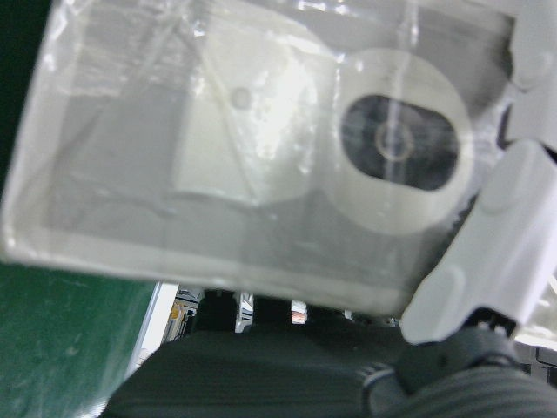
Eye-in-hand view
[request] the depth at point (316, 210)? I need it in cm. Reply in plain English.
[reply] The z-distance from the camera to point (316, 210) is 15.3 centimetres.
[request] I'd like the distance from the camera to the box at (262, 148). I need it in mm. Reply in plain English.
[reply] The box at (262, 148) has a depth from the camera of 148 millimetres.
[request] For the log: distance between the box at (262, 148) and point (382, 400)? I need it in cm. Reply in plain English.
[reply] The Euclidean distance from the box at (262, 148) to point (382, 400) measures 9.1 centimetres.
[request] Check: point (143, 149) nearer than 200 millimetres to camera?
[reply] yes
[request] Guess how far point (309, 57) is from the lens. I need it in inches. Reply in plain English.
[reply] Point (309, 57) is at a depth of 6.1 inches.
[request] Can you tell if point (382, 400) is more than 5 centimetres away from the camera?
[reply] yes
